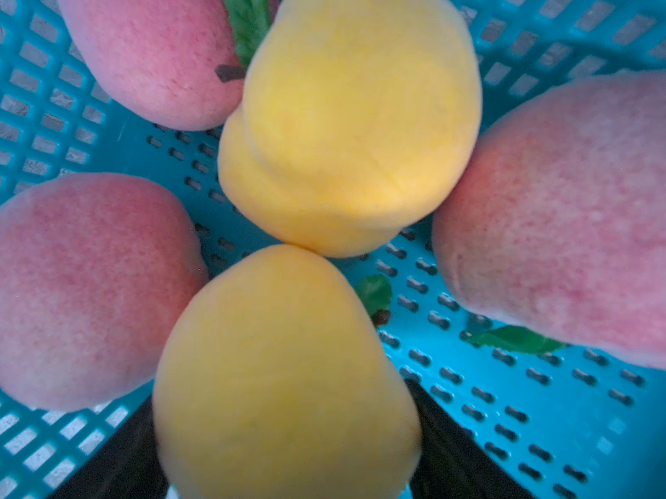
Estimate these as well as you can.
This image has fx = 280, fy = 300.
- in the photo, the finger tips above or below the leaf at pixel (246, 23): Below
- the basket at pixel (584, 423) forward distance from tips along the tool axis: 10 mm
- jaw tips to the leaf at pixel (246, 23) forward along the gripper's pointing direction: 30 mm
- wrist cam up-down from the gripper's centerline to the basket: Down by 31 mm
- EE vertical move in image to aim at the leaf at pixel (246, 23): Up
